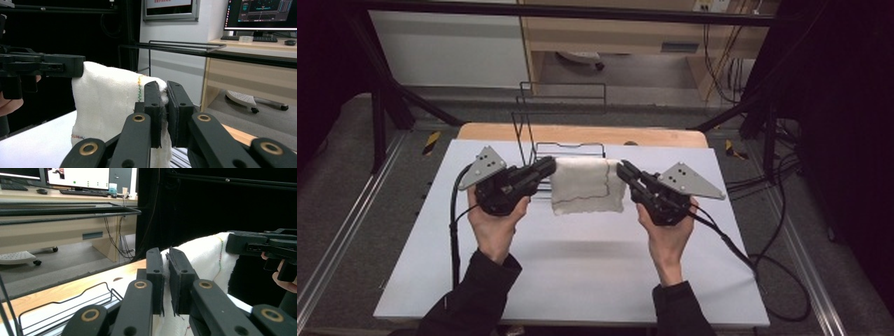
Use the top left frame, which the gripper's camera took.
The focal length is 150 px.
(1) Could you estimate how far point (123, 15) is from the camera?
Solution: 1.450 m.
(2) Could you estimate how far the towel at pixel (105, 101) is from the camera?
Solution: 0.161 m.
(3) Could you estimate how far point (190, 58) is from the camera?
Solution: 1.506 m.
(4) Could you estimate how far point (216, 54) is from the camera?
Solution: 1.038 m.
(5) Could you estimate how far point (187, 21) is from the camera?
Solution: 1.402 m.
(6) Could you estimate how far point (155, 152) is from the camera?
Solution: 0.098 m.
